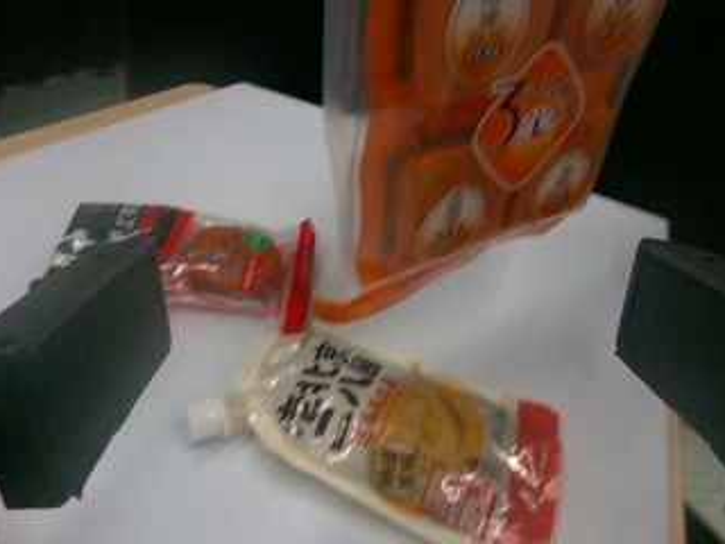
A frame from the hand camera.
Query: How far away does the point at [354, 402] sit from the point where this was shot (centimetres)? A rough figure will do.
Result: 23 cm
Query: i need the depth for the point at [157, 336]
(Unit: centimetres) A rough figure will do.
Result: 9 cm
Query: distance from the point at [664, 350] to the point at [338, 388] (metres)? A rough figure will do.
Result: 0.18 m
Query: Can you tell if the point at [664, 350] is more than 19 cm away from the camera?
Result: No
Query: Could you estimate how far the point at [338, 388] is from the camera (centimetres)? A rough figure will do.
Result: 24 cm
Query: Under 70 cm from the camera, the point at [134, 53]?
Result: No
